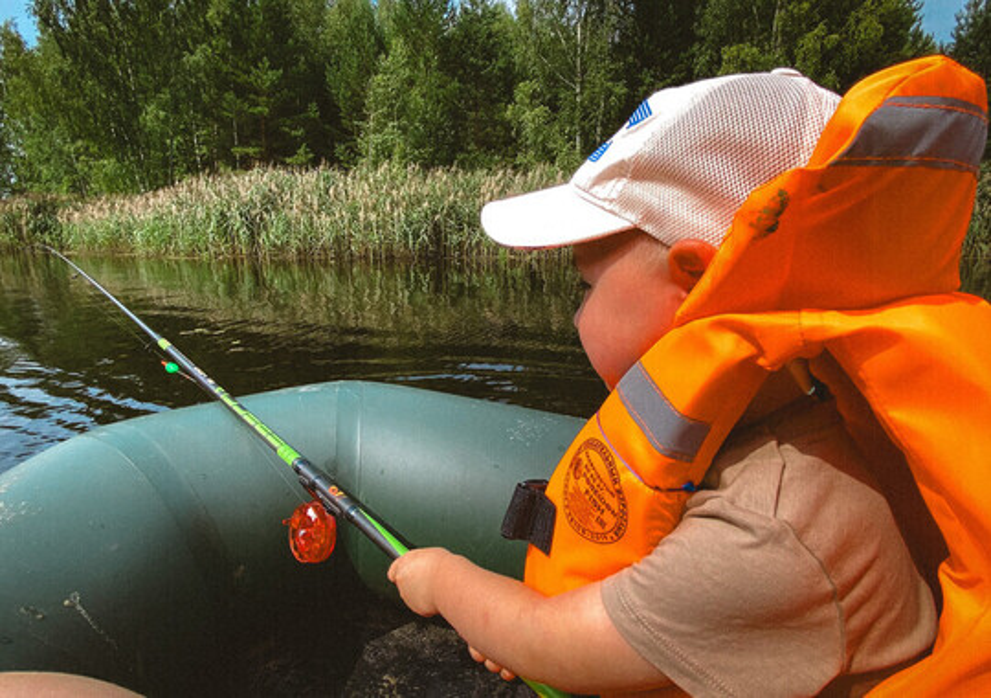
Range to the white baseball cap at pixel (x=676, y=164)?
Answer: Around 0.415 m
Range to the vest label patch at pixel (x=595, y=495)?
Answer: Around 0.435 m
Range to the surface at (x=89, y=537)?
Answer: Around 0.634 m
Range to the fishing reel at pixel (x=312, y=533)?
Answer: Around 0.709 m
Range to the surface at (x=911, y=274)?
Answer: Around 0.351 m
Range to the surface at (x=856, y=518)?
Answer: Around 0.349 m
